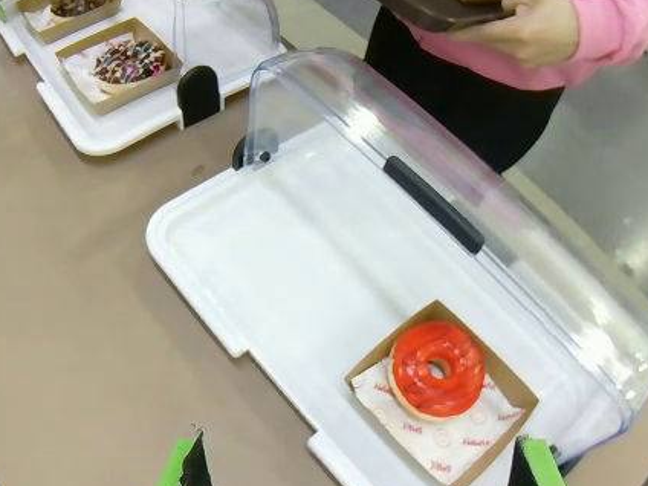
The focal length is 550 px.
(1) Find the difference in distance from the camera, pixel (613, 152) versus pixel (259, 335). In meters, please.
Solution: 1.650 m
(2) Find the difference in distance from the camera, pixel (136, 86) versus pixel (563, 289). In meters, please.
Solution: 0.282 m
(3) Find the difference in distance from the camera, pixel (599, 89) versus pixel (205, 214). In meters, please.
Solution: 1.838 m
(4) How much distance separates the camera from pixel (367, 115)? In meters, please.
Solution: 0.433 m
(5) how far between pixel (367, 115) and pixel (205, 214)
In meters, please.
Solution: 0.224 m
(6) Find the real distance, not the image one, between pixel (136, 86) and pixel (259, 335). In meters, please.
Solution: 0.355 m
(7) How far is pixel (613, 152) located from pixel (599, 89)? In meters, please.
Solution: 0.448 m
